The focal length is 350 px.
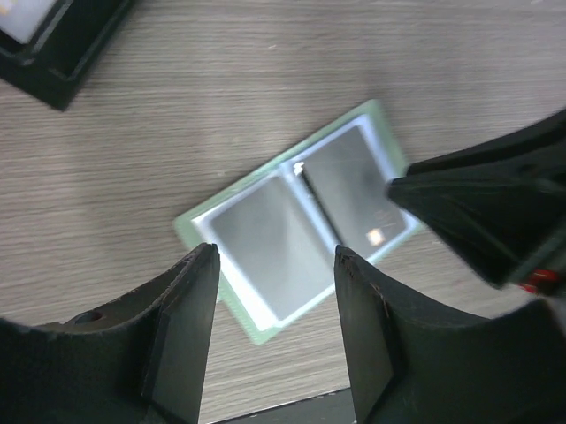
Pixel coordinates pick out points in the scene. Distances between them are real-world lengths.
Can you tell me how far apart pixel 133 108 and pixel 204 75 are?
4.6 centimetres

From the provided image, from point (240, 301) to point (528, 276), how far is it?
0.164m

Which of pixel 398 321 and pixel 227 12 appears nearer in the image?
pixel 398 321

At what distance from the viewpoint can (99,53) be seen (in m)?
0.163

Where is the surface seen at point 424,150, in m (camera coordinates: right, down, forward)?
(0.105, -0.047, 0.258)

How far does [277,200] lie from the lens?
23.1 cm

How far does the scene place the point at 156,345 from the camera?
0.075 m

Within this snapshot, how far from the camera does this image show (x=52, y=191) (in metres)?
0.193

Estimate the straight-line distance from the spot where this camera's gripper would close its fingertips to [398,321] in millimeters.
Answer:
82

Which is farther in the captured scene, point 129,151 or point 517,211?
point 129,151

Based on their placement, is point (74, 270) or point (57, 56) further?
point (74, 270)

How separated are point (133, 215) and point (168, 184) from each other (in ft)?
0.091

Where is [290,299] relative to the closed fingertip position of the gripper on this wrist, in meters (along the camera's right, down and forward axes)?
(0.008, 0.042, 0.095)

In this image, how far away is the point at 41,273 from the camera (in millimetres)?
198

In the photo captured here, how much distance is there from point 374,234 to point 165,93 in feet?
0.555

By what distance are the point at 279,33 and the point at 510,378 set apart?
0.222 m

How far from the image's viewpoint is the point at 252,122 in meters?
0.220

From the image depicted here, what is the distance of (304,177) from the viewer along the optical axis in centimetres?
23.4

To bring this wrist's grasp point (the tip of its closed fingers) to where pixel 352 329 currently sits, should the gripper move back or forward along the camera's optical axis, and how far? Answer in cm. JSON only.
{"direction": "back", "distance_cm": 3.5}

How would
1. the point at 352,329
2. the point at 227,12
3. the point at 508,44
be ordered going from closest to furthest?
the point at 352,329, the point at 227,12, the point at 508,44

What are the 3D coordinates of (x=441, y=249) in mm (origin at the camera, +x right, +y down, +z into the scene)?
(126, 29, 276)

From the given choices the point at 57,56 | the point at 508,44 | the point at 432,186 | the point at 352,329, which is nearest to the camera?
the point at 352,329

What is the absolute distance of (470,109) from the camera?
0.265 metres

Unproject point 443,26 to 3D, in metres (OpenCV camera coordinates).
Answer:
(0.115, -0.135, 0.248)

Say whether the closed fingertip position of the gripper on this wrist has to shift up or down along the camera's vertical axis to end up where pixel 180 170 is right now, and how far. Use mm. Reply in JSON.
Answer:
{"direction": "up", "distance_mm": 44}

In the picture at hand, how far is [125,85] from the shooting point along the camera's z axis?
0.643 feet

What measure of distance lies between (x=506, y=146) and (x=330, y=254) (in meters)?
0.125
